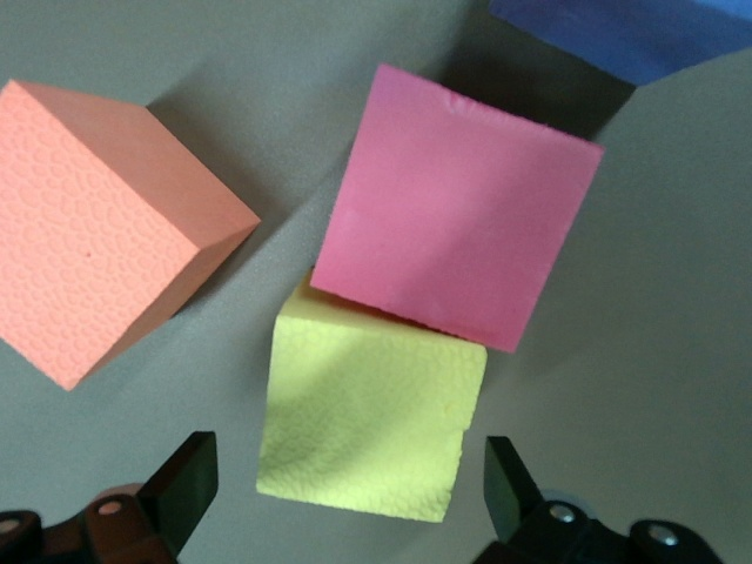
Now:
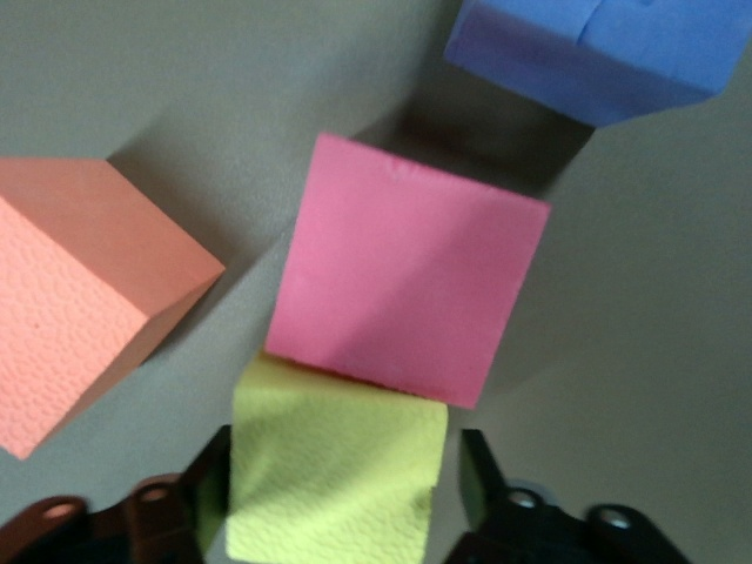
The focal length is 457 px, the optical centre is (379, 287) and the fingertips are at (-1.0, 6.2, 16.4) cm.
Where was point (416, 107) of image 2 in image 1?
[457, 62]
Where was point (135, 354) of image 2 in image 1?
[176, 296]
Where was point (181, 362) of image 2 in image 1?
[212, 315]
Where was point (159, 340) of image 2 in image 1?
[195, 288]
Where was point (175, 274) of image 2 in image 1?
[218, 217]
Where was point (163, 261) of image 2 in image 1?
[206, 203]
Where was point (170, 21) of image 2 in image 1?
out of view
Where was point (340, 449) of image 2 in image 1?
[378, 385]
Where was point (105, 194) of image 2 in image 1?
[149, 137]
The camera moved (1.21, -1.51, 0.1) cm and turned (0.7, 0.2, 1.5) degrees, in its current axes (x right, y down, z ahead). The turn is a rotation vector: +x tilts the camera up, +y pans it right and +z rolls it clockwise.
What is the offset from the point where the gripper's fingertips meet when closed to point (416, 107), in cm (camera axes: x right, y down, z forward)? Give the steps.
Same point in image 1: (457, 62)
Lens distortion: small
Without the rotation = (457, 62) rotated by (-0.7, -0.2, -1.5) degrees = (449, 67)
Disparity in y = 67 − 107 = -40 px
Pixels from centre = 67 − 287 = -220 px
Depth = (focal length × move down − pixels from centre × move ahead) ÷ disparity = (457 × (-1.51) − (-220) × 0.1) ÷ (-40) = (-690.07 − (-22)) ÷ (-40) = -668.07 ÷ (-40) = 16.7 cm
Right of the camera = (x − centre x) × depth ÷ focal length = (416 − 379) × 16.7 ÷ 457 = 1.4 cm
Down from the camera = (y − centre y) × depth ÷ focal length = (107 − 287) × 16.7 ÷ 457 = -6.6 cm
From the fingertips = (right, down, depth) − fingertips = (1.4, -6.6, 16.7) − (-1.0, 6.2, 16.4) = (2.4, -12.8, 0.3) cm
Between the fingers? no
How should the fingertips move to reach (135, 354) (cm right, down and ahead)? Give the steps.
Same point in image 1: (176, 296)
Lens distortion: small
Without the rotation = (176, 296) rotated by (-0.7, -0.2, -1.5) degrees = (174, 307)
Disparity in y = 307 − 354 = -47 px
Pixels from centre = 307 − 287 = 20 px
Depth = (focal length × move down − pixels from centre × move ahead) ÷ disparity = (457 × (-1.51) − 20 × 0.1) ÷ (-47) = (-690.07 − 2) ÷ (-47) = -692.07 ÷ (-47) = 14.7 cm
Right of the camera = (x − centre x) × depth ÷ focal length = (135 − 379) × 14.7 ÷ 457 = -7.8 cm
Down from the camera = (y − centre y) × depth ÷ focal length = (354 − 287) × 14.7 ÷ 457 = 2.2 cm
From the fingertips = (right, down, depth) − fingertips = (-7.8, 2.2, 14.7) − (-1.0, 6.2, 16.4) = (-6.8, -4.0, -1.7) cm
Between the fingers? no
